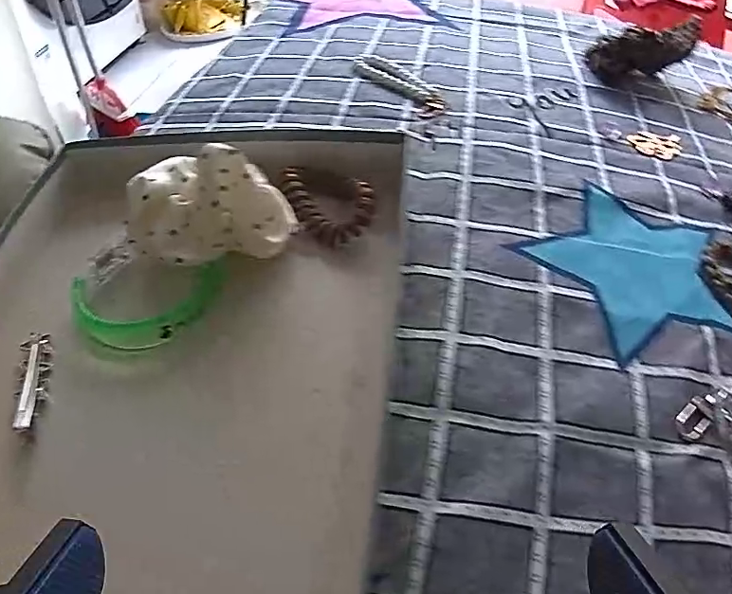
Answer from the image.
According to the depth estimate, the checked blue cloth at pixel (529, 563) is 186 millimetres from the camera.
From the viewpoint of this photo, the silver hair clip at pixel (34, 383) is 230 millimetres away.
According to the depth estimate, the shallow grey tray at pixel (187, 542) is 190 millimetres from the camera.
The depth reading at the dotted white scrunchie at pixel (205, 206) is 247 millimetres.
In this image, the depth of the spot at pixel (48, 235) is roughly 299 millimetres.
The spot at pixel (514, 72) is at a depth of 434 millimetres.
